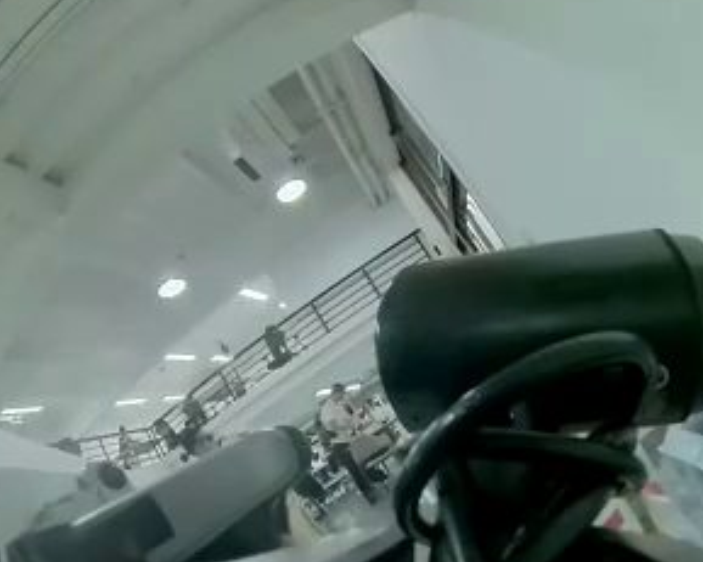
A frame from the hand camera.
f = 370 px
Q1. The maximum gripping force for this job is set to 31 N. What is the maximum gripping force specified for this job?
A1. The maximum gripping force is 31 N.

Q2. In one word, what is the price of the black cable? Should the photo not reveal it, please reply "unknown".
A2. Unknown

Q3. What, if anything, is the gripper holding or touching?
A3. No held object is visible.

Q4. So how far away from us is pixel <465, 117> in this picture? No need to be exact. Spell it out.
A4. six feet

Q5. From where the camera sits, does pixel <300, 117> lie nearer than the point at <548, 327>? Return a boolean.
A5. false

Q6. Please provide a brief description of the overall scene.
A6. The tilted view shows a large indoor space with a pale ceiling, round and rectangular lights, and a dark railing along an upper level. Several people are visible in the background. A large black cylindrical object with a thick looped cable dominates the foreground.

Q7. Depth estimate for pixel <565, 49>, please. No need to be exact. Spell it out.
A7. three feet

